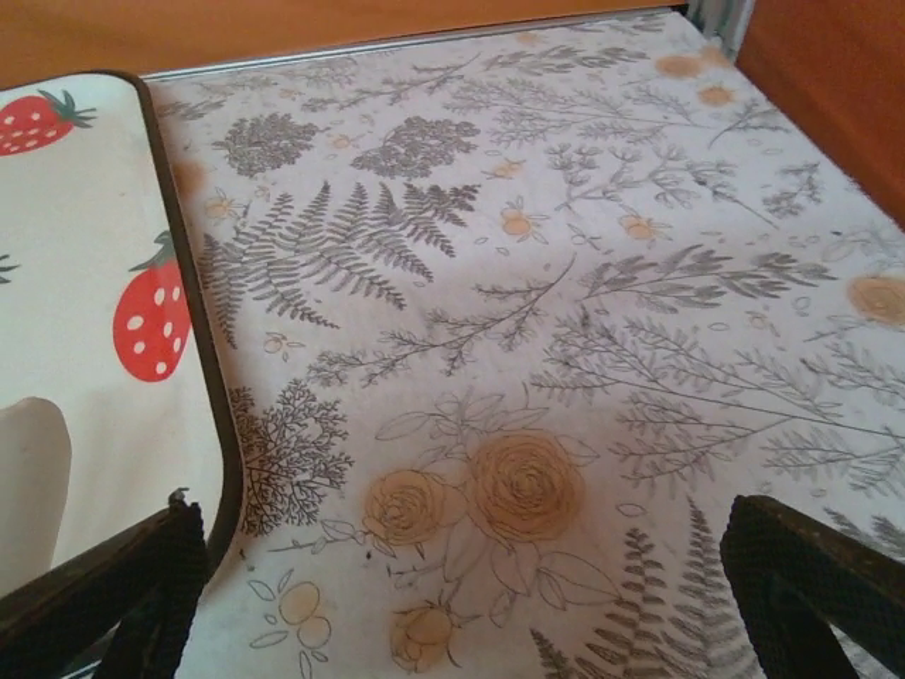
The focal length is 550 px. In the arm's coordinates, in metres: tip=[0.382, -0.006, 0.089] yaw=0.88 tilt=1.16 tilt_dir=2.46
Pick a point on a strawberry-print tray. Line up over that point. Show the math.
Strawberry-print tray: pixel (105, 335)
Where the gripper would land: (474, 636)
Gap right in the image ≈ -0.151 m
Gap up in the image ≈ 0.114 m
Image right, in the arm's axes = (cos(yaw), sin(yaw)) = (cos(0.88), sin(0.88)) = (0.637, 0.771)
Image up, in the arm's axes = (-sin(yaw), cos(yaw)) = (-0.771, 0.637)
Move = gap right × image right + gap up × image up = -0.151 × (0.637, 0.771) + 0.114 × (-0.771, 0.637) = (-0.184, -0.044) m
Target = tip + move = (0.382, -0.006) + (-0.184, -0.044) = (0.198, -0.050) m
Length of the move = √((-0.184)² + (-0.044)²) = 0.189 m
Lined up to begin with (within 0.02 m)? 0.189 ≥ 0.02, so no
